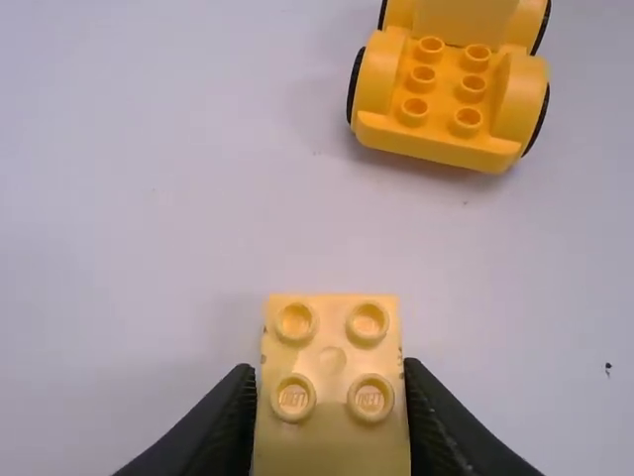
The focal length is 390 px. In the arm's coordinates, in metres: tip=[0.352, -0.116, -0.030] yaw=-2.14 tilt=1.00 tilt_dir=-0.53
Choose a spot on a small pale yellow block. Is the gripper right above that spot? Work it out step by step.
Small pale yellow block: pixel (331, 358)
Where the gripper would land: (327, 382)
Offset right in the image: about 0.001 m
Offset up in the image: about 0.003 m
Image right, in the arm's axes = (cos(yaw), sin(yaw)) = (cos(-2.14), sin(-2.14)) = (-0.539, -0.842)
Image up, in the arm's axes = (-sin(yaw), cos(yaw)) = (0.842, -0.539)
Move = offset right * image right + offset up * image up = 0.001 * (-0.539, -0.842) + 0.003 * (0.842, -0.539) = (0.002, -0.002) m
New position = tip + move = (0.352, -0.116) + (0.002, -0.002) = (0.354, -0.118) m
Distance to move = sqrt(0.002^2 + (-0.002)^2) = 0.003 m
Lined up (within 0.02 m)? 0.003 < 0.02, so yes
